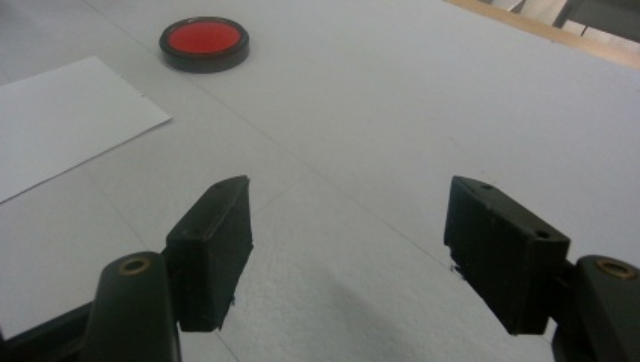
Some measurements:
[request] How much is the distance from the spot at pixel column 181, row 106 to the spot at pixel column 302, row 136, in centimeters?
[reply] That's roughly 8.6 centimeters.
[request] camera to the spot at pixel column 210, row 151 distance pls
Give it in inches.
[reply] The camera is 7.7 inches from the spot at pixel column 210, row 151.
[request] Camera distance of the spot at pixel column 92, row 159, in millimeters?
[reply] The camera is 185 millimeters from the spot at pixel column 92, row 159.
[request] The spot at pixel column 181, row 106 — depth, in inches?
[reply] The depth is 8.7 inches.
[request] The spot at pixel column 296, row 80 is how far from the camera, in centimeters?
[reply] About 24.8 centimeters.
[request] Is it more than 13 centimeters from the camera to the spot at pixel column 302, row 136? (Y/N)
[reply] Y
